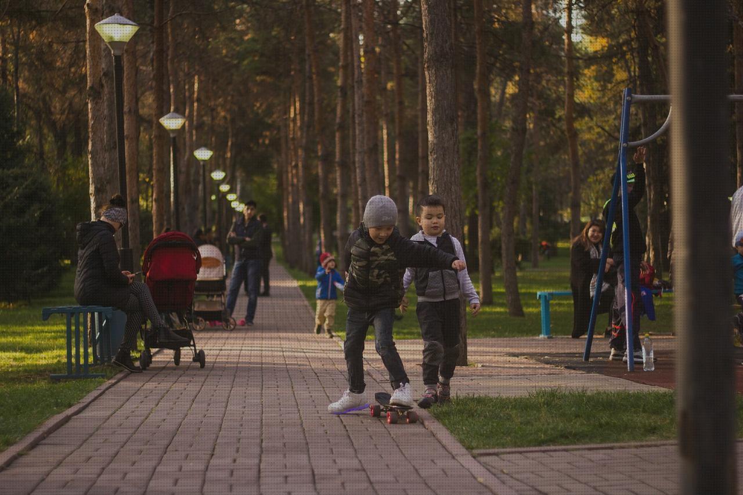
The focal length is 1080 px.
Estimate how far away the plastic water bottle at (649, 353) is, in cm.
1125.8
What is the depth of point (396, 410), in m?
7.957
